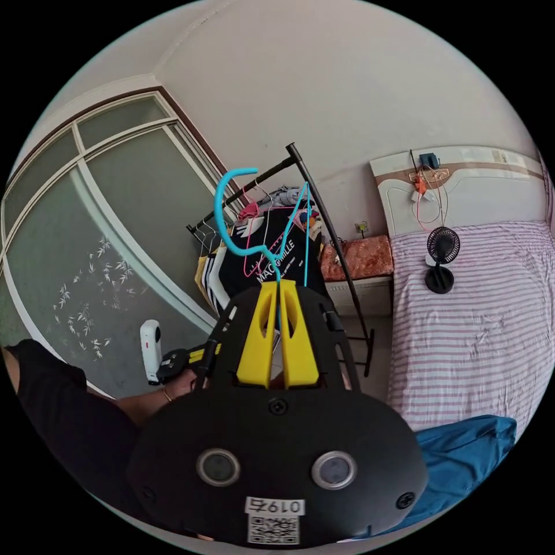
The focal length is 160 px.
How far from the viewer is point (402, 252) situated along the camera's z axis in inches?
32.70

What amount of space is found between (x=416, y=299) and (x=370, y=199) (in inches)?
31.27

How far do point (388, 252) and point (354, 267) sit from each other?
249 mm

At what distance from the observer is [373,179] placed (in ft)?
2.933

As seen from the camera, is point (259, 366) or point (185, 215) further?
point (185, 215)

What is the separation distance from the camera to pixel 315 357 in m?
0.067

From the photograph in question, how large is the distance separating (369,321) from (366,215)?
862 mm

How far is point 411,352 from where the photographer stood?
0.506 meters

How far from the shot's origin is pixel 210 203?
3.859ft

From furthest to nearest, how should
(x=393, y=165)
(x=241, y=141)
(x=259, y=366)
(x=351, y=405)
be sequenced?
(x=241, y=141)
(x=393, y=165)
(x=259, y=366)
(x=351, y=405)

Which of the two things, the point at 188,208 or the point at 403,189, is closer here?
the point at 403,189

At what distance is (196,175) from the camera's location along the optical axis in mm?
1069

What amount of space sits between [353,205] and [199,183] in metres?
1.250

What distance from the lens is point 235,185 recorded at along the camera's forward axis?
1.251 m

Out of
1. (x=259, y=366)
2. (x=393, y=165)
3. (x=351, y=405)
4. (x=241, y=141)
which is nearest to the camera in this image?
(x=351, y=405)

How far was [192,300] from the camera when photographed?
0.936m

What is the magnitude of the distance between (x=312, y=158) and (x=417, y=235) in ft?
3.031

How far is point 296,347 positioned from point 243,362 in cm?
2.5

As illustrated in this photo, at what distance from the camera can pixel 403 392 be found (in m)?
0.441

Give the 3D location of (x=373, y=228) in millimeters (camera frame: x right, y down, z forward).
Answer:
(758, -432, 1135)

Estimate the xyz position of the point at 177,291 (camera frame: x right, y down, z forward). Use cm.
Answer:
(-61.8, 5.5, 87.1)

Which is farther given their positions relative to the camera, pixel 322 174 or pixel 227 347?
pixel 322 174

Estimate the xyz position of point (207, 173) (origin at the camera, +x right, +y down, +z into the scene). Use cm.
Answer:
(-61.2, -93.0, 113.1)
